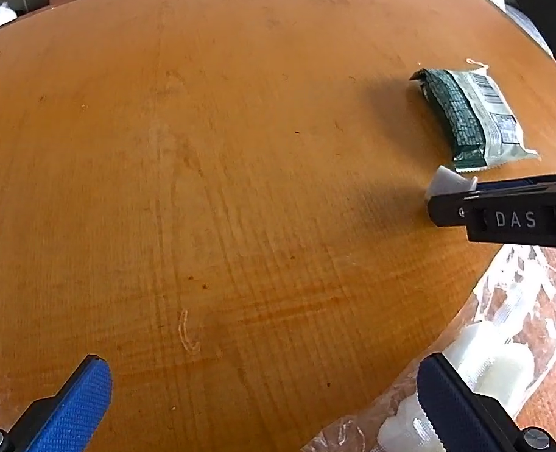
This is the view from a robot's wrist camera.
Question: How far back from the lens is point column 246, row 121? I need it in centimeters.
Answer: 25.6 cm

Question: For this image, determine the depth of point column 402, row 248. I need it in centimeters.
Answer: 21.3 cm

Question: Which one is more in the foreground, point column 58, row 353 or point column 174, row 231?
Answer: Point column 58, row 353

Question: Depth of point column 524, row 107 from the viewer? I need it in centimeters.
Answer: 30.9 cm

